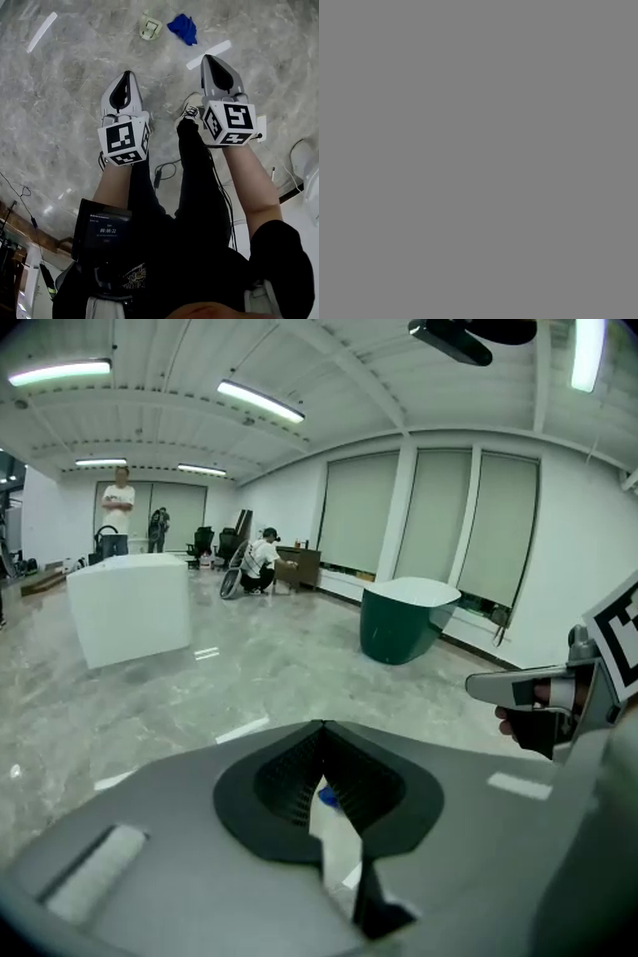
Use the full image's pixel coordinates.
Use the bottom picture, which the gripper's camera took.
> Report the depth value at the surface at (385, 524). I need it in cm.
245.8 cm, roughly.
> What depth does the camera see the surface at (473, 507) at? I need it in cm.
155.9 cm, roughly.
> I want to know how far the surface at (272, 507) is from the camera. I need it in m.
Roughly 3.988 m.
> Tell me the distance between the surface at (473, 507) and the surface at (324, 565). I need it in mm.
About 2605 mm, straight-line.
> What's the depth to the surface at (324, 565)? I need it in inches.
137.1 in from the camera.
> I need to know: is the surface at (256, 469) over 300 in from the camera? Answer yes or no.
No
